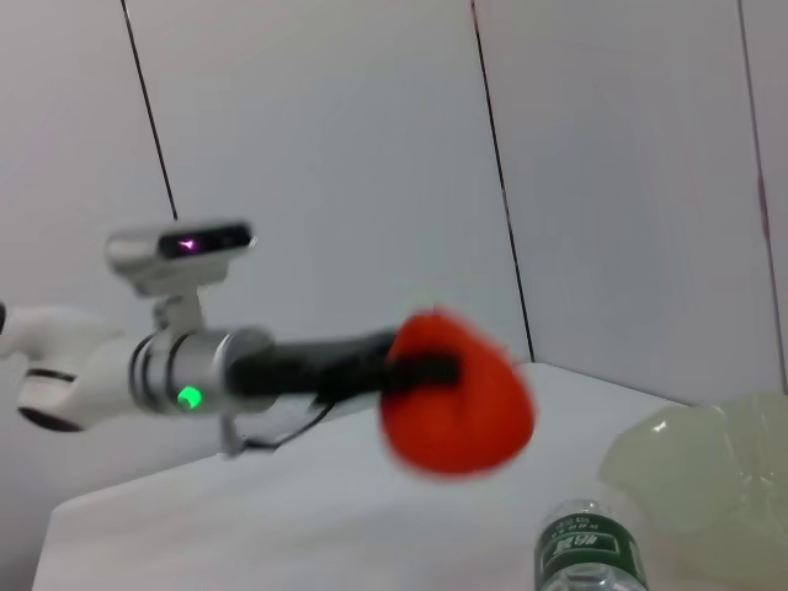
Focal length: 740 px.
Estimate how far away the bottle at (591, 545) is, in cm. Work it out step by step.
True span: about 5.2 cm
Endpoints: (537, 545), (635, 545)
Apparent span = 635 - 537 = 98 px
Depth = focal length * true span / apparent span = 740 * 5.2 / 98 = 39.3 cm
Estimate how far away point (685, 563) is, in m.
0.466
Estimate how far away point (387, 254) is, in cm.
90.7
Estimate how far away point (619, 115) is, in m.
0.730
